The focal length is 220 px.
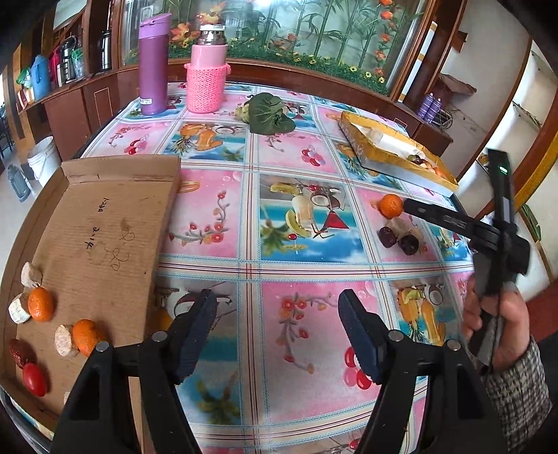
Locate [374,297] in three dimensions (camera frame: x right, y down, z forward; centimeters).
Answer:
(10.3, 6.6, 20.6)

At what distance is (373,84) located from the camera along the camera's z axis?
1.053m

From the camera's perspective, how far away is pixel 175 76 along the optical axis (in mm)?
866

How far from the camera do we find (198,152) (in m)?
0.280

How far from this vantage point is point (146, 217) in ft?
0.651

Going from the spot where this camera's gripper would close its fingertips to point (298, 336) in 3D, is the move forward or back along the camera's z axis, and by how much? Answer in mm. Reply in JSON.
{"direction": "forward", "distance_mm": 38}

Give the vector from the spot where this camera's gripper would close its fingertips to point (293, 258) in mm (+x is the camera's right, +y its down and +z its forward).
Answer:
(16, -11, 84)

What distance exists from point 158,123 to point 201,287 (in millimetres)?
333

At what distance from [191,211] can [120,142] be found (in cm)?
22.5

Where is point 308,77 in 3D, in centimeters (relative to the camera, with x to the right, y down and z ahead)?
(17.8, -90.7, 98.1)

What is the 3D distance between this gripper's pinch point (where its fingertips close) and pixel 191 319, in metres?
0.058

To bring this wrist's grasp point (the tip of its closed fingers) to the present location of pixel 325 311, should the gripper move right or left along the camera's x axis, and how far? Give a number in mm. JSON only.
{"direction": "right", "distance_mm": 45}

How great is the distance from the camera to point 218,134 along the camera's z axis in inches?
12.69

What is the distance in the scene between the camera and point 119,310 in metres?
0.138

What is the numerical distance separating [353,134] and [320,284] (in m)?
0.319

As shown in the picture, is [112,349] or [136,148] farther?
[136,148]

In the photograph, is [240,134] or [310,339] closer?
[310,339]

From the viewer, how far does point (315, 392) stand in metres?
0.141

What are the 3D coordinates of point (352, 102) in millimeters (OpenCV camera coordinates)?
(475, -846, 1127)

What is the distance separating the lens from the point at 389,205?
0.272m

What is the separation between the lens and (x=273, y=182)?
0.893ft

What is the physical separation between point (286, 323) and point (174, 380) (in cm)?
12.6

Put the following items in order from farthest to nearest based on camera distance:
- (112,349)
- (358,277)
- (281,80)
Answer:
(281,80)
(358,277)
(112,349)

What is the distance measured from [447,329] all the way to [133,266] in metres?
0.370

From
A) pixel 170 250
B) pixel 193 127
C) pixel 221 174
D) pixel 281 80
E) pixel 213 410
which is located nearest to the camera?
pixel 213 410

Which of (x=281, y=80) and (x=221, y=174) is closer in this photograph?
(x=221, y=174)

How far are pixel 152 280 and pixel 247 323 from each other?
0.089m
